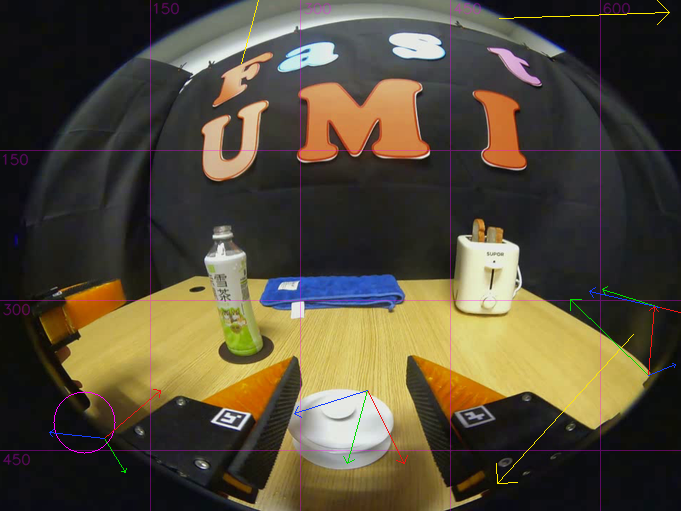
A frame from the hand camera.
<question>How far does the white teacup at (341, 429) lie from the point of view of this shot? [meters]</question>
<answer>The z-distance from the camera to the white teacup at (341, 429) is 0.118 meters.</answer>
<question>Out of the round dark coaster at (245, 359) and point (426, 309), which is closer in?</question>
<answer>Of the two, the round dark coaster at (245, 359) and point (426, 309), the one nearest the camera is the round dark coaster at (245, 359).</answer>
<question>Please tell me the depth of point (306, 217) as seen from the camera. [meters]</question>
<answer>The camera sees point (306, 217) at a depth of 0.669 meters.</answer>
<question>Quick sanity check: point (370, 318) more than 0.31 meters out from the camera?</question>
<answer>yes</answer>
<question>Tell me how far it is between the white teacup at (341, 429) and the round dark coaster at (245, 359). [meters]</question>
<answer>The estimated distance from the round dark coaster at (245, 359) to the white teacup at (341, 429) is 0.225 meters.</answer>
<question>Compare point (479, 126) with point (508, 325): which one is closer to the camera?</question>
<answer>Between point (479, 126) and point (508, 325), the lens is nearest to point (508, 325).</answer>
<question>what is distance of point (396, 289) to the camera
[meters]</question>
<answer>Point (396, 289) has a depth from the camera of 0.546 meters.</answer>
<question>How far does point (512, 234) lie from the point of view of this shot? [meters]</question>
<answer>By my estimate, point (512, 234) is 0.548 meters from the camera.</answer>
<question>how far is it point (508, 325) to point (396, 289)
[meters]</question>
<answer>The 3D distance between point (508, 325) and point (396, 289) comes to 0.288 meters.</answer>
